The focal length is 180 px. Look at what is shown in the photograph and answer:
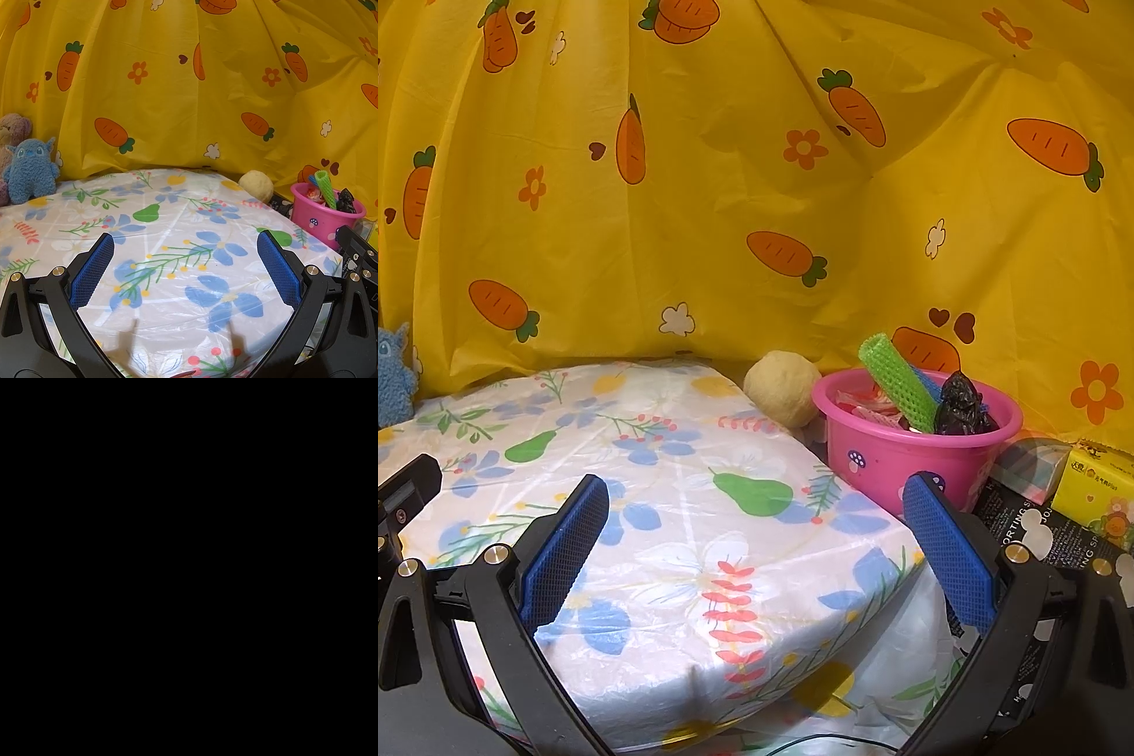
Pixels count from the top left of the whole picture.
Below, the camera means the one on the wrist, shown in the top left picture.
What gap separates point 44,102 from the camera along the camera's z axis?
0.384m

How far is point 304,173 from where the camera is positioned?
0.616 meters

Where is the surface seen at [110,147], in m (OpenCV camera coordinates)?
(-0.280, -0.147, 0.576)

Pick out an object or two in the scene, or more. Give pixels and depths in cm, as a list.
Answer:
- yellow carrot curtain (188, 102): 49.5 cm

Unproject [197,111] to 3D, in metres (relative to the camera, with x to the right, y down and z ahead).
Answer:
(0.028, -0.239, 0.511)

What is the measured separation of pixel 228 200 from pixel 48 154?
0.580m

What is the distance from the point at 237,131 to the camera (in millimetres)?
670

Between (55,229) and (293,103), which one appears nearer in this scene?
(55,229)

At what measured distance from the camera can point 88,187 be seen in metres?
0.486

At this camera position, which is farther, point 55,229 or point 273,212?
point 273,212

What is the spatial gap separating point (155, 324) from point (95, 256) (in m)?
0.149

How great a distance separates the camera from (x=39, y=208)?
33.8 cm

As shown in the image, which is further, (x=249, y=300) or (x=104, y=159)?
(x=104, y=159)

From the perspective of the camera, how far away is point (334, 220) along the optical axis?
0.957ft

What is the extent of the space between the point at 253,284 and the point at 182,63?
57.0 centimetres

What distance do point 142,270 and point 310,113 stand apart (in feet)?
2.581

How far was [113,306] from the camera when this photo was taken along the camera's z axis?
17.6cm

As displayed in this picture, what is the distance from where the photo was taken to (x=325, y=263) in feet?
0.814
